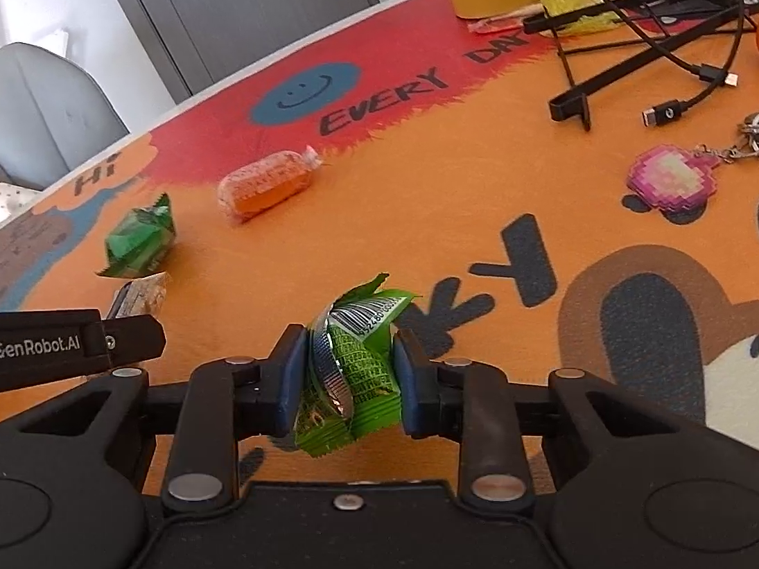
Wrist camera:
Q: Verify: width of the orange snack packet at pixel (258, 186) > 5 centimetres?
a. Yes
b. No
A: b
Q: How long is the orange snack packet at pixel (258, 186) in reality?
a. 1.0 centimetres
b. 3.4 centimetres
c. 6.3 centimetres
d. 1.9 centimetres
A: c
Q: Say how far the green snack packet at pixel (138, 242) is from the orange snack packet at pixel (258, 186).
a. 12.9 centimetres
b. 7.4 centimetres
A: b
